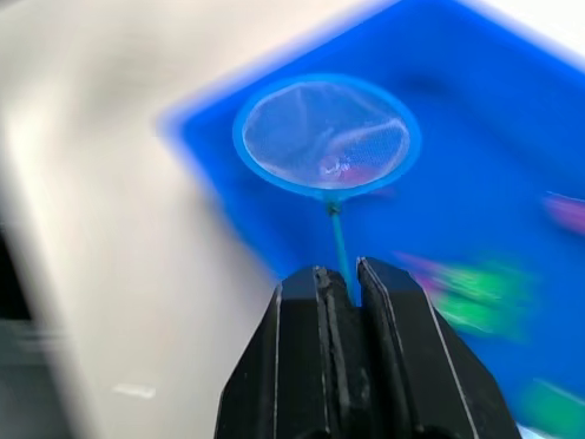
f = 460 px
Give me the range from the camera to the spot at pixel [566, 210]. In meters, please. 0.249 m
Is it the case that the spot at pixel [100, 378] is closer to the camera than the spot at pixel [355, 314]? (Y/N) N
If I drew a straight line from the spot at pixel [355, 314] to the spot at pixel [290, 128], how long would it be? In meters, please. 0.133 m
